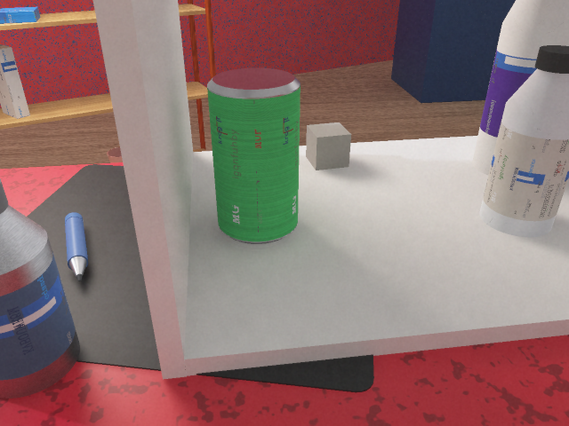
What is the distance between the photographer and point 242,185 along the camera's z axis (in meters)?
0.348

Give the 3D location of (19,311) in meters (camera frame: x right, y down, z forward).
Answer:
(-0.135, 0.050, 0.243)

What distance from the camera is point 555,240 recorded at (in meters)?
0.382

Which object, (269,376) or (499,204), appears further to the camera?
(499,204)

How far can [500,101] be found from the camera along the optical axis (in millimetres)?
449

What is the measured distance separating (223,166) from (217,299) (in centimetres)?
9.6

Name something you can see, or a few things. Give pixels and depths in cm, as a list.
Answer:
- can (255, 152): 33.3 cm
- bottle (0, 288): 23.3 cm
- block (328, 145): 48.2 cm

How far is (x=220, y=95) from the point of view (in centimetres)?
32.1

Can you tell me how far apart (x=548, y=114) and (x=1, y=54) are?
1310 mm

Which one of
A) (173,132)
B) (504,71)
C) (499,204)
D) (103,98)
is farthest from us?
(103,98)

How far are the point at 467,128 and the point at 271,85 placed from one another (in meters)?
2.553

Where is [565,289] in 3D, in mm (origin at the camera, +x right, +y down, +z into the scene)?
(191, 52, 330)

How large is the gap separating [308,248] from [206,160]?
19.4cm

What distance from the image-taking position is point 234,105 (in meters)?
0.318

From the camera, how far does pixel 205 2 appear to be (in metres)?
1.370

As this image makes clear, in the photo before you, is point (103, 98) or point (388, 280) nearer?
point (388, 280)

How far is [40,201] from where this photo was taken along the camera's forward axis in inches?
18.23

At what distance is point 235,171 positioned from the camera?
34.4cm
